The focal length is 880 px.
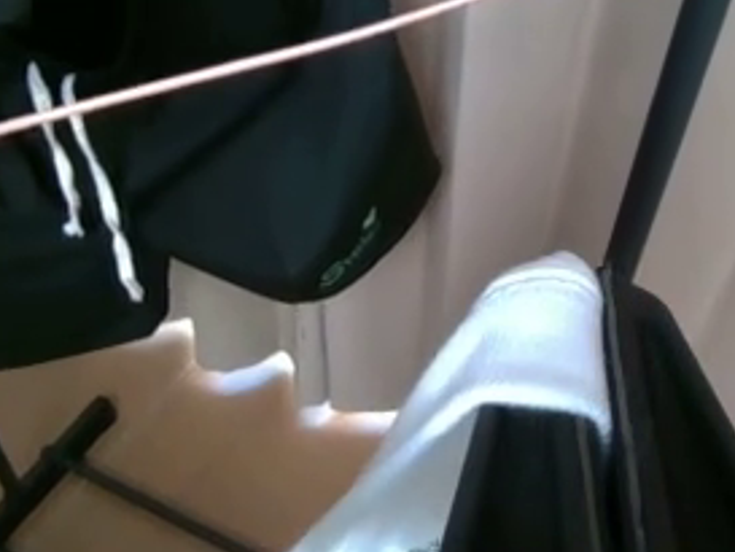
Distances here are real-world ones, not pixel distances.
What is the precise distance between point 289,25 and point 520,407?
0.56m

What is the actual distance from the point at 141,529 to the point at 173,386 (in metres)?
0.26

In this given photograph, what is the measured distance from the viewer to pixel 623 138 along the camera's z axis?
89.7cm

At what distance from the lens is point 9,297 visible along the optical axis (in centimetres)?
74.4

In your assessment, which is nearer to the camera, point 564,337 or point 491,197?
point 564,337

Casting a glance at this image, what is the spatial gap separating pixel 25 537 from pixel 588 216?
94.5cm

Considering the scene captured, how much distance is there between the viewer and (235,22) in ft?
2.03

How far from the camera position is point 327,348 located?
1.32 meters

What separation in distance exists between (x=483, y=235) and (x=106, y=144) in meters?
0.52

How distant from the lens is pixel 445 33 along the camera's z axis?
87.6 cm

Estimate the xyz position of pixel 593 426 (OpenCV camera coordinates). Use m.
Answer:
(0.026, 0.017, 0.097)

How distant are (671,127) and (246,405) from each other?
1197 millimetres

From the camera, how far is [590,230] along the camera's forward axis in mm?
995

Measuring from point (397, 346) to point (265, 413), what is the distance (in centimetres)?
31.4

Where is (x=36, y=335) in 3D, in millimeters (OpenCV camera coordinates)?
(-269, 51, 783)

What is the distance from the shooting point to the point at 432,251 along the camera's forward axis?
3.670 feet

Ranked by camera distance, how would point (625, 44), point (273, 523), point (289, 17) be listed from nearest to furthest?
point (289, 17) → point (625, 44) → point (273, 523)

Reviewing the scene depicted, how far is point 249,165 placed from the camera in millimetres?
689

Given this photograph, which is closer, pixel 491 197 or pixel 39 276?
pixel 39 276

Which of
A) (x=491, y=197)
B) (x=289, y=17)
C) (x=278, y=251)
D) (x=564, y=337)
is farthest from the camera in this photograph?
(x=491, y=197)

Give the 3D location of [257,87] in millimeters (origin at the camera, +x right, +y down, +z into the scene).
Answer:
(-74, -132, 658)

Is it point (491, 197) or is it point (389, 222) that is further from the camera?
point (491, 197)

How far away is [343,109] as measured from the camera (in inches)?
27.05
